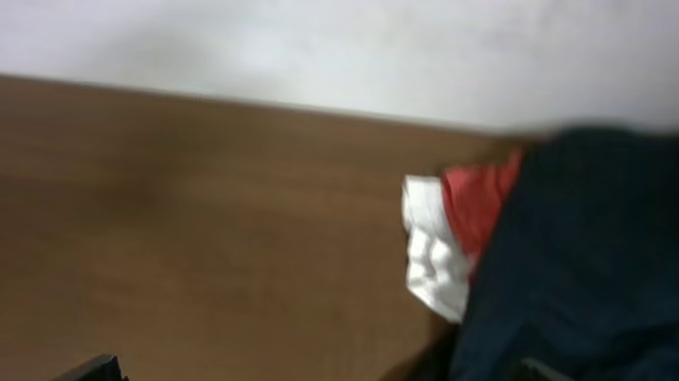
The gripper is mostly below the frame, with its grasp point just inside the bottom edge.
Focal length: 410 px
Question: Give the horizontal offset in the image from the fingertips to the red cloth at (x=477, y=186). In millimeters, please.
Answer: 186 mm to the right.

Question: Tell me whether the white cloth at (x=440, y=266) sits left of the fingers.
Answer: No.

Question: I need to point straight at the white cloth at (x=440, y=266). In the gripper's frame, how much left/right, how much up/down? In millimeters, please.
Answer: 130 mm to the right and 144 mm down.

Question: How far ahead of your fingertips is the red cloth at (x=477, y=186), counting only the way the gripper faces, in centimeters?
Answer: About 38.2 cm.

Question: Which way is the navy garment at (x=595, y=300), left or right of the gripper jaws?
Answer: Right.

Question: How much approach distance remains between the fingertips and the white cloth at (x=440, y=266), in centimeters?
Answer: About 30.4 cm.

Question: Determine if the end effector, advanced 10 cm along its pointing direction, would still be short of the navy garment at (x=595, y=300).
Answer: Yes.

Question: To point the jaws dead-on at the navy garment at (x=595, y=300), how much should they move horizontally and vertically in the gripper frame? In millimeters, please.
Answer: 249 mm to the right and 139 mm down.

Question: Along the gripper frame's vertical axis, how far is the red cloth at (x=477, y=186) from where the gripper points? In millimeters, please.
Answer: 83 mm down.

